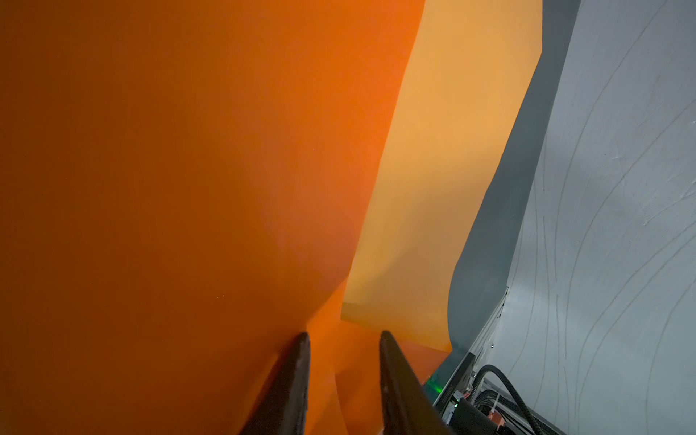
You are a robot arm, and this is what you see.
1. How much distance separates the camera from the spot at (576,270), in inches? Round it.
about 18 in
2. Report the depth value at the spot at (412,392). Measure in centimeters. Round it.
about 7 cm
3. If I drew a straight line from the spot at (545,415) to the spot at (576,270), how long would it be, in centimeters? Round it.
about 36 cm
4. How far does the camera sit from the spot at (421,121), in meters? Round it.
about 0.11 m
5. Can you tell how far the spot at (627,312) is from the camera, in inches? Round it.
about 16 in
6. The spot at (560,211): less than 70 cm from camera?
yes
